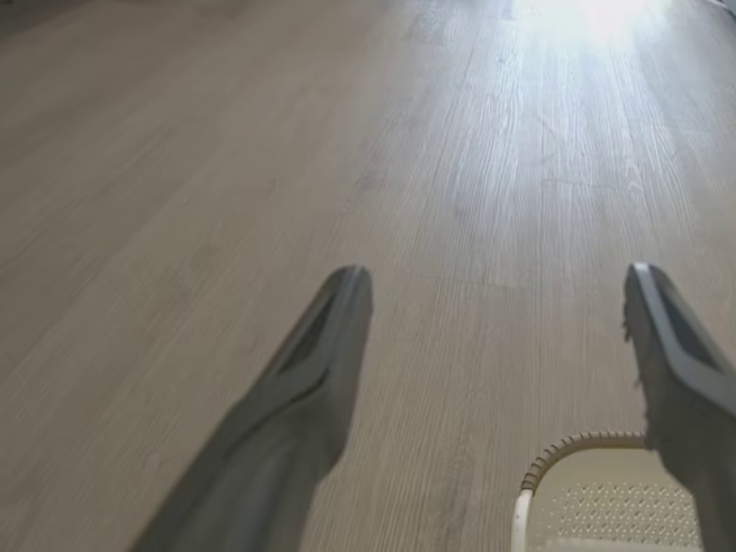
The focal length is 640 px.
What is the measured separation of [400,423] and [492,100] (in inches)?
33.96

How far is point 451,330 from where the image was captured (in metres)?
0.798

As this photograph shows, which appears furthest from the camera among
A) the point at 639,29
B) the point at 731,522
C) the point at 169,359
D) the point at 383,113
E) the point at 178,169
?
the point at 639,29

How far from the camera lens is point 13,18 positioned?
5.425 feet

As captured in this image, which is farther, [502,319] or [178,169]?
[178,169]

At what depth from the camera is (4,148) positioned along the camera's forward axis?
3.806ft

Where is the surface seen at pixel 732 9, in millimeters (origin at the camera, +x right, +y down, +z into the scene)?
(1182, -875, 1836)

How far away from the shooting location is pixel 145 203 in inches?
40.42

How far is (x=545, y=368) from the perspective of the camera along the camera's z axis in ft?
2.435

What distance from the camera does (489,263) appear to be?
0.896 metres

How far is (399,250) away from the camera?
92.5cm

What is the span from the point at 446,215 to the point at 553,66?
2.459 ft

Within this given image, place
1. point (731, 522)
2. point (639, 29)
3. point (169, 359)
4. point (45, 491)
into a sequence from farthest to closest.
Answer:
point (639, 29)
point (169, 359)
point (45, 491)
point (731, 522)

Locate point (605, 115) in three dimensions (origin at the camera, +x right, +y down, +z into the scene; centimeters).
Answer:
(50.4, -34.4, 129.0)

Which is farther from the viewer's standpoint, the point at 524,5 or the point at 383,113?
the point at 524,5

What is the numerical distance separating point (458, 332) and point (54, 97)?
3.135 feet

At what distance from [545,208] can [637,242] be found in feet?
0.518

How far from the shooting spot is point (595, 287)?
33.54 inches

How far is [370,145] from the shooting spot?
1174mm

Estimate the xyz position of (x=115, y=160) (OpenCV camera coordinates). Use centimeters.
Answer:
(-40.0, -19.1, 112.6)

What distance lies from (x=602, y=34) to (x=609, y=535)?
1.614 m

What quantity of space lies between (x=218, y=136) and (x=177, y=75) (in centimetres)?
30.4

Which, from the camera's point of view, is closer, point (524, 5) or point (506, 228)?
point (506, 228)
